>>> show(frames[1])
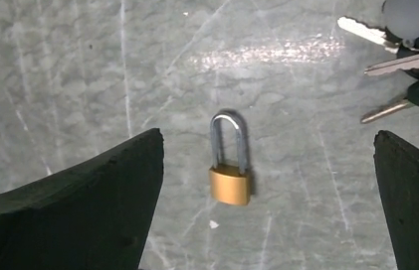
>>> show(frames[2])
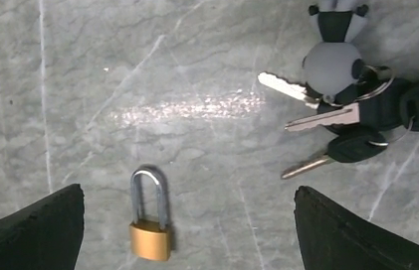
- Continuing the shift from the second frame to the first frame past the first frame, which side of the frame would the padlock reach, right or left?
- Right
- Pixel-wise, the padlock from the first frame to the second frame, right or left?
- Left
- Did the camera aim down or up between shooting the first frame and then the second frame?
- Up
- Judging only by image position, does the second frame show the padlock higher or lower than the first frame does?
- Lower
